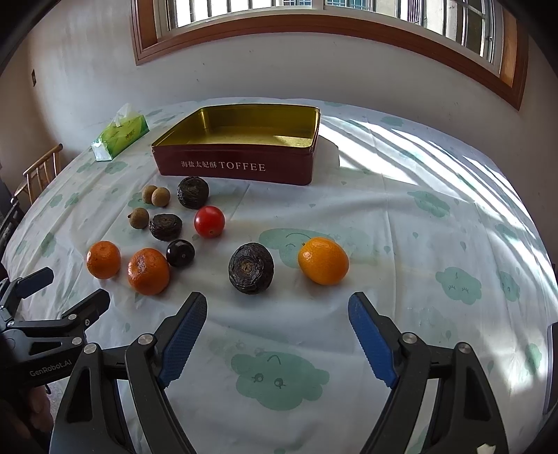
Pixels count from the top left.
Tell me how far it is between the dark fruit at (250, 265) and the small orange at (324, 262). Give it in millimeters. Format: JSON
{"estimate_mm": 55}
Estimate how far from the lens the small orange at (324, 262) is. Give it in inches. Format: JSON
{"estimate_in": 6.2}
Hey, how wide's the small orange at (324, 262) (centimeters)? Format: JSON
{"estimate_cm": 4.0}
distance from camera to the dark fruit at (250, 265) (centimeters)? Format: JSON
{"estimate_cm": 16.1}
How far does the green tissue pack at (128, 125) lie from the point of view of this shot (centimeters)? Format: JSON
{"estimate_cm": 36.5}
